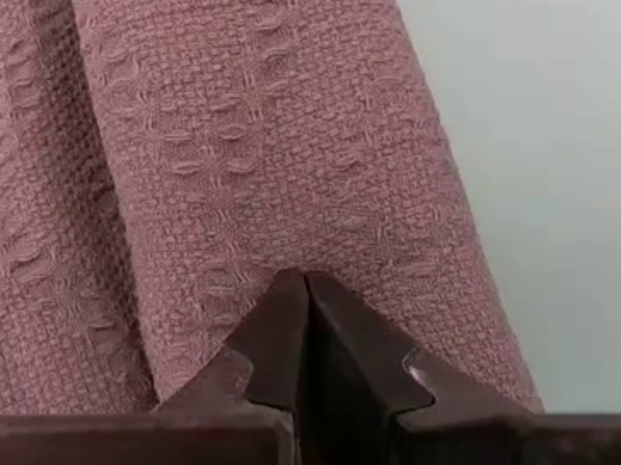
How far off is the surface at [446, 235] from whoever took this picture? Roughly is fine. around 104 mm
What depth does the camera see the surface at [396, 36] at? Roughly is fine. around 107 mm
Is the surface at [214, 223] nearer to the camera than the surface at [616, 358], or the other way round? the surface at [214, 223]
